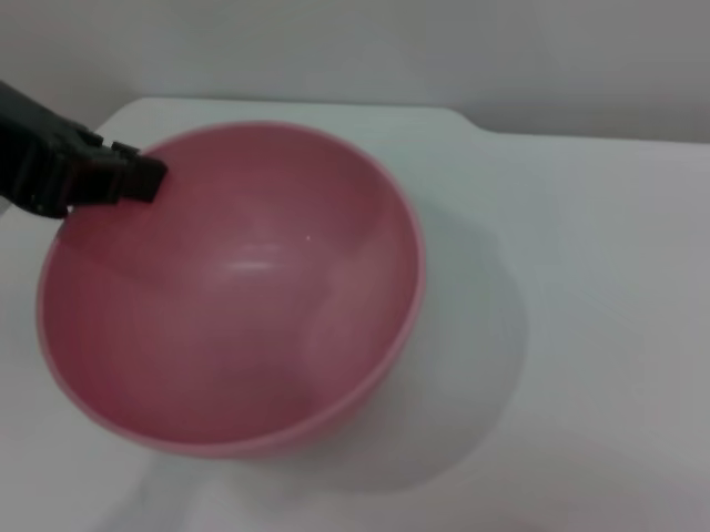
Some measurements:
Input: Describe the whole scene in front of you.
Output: A pinkish-red bowl is tilted so that its smooth inside faces the camera, with a black gripper at its upper left rim. Behind and below it is a plain white surface with a soft shadow, and a pale grey background runs along the top.
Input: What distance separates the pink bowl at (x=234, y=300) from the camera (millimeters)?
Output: Roughly 374 millimetres.
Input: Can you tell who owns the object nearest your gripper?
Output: No, the photo can't show that.
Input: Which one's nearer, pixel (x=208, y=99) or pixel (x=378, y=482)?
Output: Pixel (x=378, y=482).
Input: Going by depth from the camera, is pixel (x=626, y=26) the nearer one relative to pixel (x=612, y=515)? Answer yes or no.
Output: No.
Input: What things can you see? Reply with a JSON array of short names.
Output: ["pink bowl", "black gripper", "white surface", "pale grey background"]
